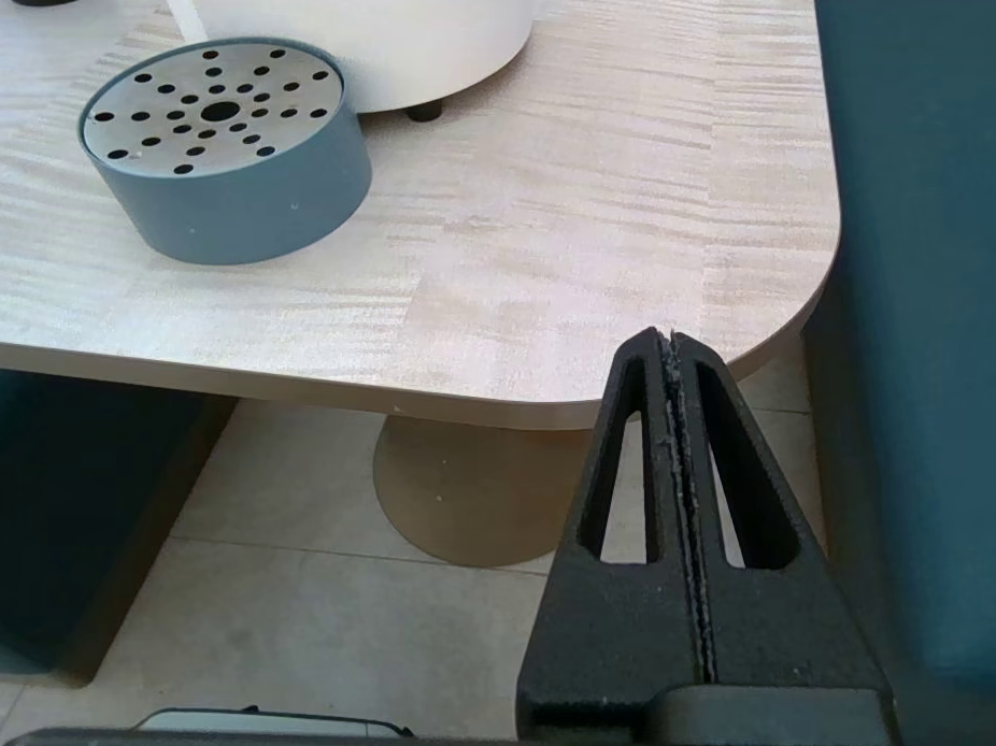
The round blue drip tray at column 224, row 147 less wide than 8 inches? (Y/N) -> Y
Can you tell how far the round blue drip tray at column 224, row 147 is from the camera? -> 0.307 metres
